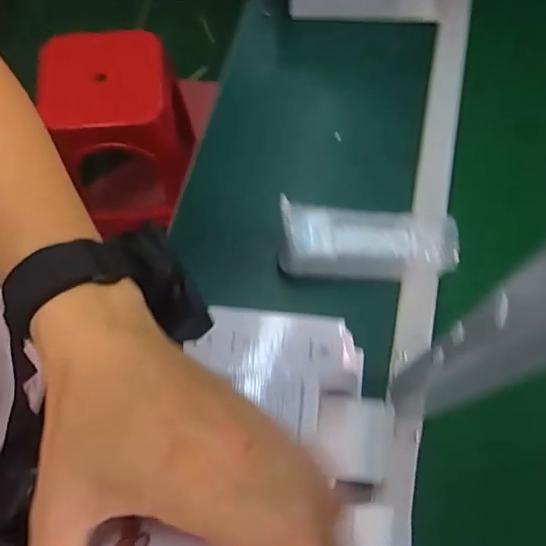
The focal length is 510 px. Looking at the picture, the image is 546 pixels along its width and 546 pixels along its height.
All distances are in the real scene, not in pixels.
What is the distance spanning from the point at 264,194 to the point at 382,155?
210 millimetres

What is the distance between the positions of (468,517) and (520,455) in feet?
0.40

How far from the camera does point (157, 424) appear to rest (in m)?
0.19

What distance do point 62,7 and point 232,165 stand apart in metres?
1.44

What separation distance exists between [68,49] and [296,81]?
24.12 inches

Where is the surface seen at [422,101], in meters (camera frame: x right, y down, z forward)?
(0.236, -0.272, 0.803)

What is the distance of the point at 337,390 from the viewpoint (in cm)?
49.7

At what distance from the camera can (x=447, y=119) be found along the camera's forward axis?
0.80 meters

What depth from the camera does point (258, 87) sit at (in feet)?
2.77

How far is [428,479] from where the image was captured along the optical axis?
72.2 cm

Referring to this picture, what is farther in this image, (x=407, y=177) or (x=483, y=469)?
(x=407, y=177)

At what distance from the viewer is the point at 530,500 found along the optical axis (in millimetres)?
657

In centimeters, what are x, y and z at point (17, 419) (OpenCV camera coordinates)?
(-20.8, 11.9, 41.3)

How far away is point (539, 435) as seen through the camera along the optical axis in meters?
0.65

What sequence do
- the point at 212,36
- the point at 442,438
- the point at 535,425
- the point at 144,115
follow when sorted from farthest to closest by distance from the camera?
the point at 212,36, the point at 144,115, the point at 442,438, the point at 535,425

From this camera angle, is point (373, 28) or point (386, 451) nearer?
point (386, 451)

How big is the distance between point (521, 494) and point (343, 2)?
28.72 inches

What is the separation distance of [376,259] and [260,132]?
383 mm

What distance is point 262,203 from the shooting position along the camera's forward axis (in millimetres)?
878

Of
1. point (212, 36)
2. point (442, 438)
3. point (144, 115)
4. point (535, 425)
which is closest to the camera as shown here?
point (535, 425)

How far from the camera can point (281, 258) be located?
0.59 metres

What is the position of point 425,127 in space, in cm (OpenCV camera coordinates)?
(24.4, -23.2, 81.1)
